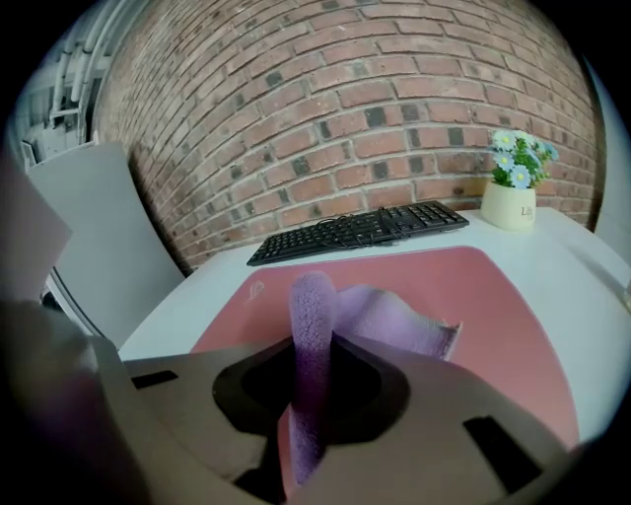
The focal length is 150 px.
What's the depth of the cloth at <313, 325> in this frame?
=> 8.6 cm
From where the camera stands, is point <380, 127> or point <210, 248> closer?
=> Point <380, 127>
Give the depth of point <314, 208> relative to the camera.
=> 37.8 cm
